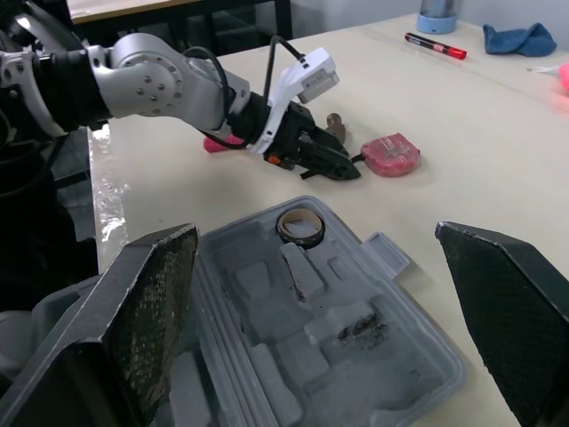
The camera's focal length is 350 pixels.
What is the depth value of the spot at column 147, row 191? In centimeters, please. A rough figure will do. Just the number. 39
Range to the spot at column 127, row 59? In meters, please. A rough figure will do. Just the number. 0.27
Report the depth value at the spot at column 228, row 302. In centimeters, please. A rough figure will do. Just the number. 26
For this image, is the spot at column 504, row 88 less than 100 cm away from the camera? yes
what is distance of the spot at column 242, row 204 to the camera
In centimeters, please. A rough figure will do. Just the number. 36
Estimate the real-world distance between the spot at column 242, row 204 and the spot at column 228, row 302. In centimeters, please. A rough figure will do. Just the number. 13
